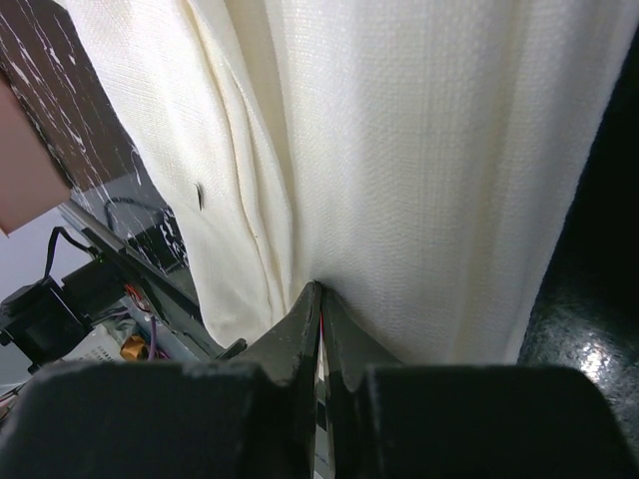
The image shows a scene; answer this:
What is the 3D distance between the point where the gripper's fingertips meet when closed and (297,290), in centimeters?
1.0

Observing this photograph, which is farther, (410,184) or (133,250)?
(133,250)

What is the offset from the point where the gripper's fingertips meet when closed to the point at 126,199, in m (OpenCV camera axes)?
(-0.154, -0.055, 0.157)

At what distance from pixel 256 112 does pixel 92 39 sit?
0.240 feet

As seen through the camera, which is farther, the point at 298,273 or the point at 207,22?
the point at 298,273

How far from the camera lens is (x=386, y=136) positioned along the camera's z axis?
0.257 ft

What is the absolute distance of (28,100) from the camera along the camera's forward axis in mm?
358

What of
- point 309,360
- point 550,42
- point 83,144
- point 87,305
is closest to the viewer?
point 550,42

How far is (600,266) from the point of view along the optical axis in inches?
2.90

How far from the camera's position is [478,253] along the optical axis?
0.280ft

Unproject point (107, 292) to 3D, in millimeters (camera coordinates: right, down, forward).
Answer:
(-276, 63, 495)

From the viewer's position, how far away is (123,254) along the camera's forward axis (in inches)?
18.63

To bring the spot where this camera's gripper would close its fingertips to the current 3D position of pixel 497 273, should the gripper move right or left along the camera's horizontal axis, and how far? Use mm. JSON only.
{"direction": "right", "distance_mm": 40}

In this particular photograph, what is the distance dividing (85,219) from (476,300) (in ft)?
1.946

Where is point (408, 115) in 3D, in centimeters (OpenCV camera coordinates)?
(1.6, -2.4, 7.2)

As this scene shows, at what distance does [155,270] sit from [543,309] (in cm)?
37.4

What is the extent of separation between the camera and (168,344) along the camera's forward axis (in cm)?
65.6

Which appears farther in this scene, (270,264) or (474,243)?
(270,264)

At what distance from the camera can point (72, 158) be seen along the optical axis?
366mm

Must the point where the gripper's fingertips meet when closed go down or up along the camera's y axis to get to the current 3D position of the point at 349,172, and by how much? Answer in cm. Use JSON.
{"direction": "up", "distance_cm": 3.6}

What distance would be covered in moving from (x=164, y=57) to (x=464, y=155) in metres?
0.097

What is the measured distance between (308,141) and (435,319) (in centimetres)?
5.8

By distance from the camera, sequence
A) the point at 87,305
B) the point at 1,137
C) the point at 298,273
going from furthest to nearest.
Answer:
the point at 87,305 > the point at 1,137 > the point at 298,273

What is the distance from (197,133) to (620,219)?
0.388 ft

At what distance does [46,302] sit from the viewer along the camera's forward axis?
0.443 m

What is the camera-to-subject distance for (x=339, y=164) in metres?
0.095

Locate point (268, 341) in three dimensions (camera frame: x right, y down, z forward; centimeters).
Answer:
(-1.3, 2.3, 9.1)
